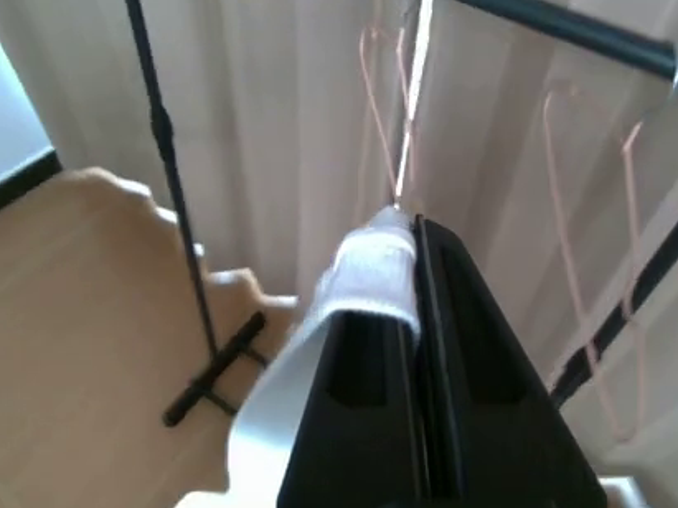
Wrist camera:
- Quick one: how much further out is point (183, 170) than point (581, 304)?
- 555 millimetres
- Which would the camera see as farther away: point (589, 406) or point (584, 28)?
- point (589, 406)
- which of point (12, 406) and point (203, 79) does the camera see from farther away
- point (12, 406)
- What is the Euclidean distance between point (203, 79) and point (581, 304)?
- 881 millimetres
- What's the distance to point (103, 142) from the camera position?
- 1756 millimetres
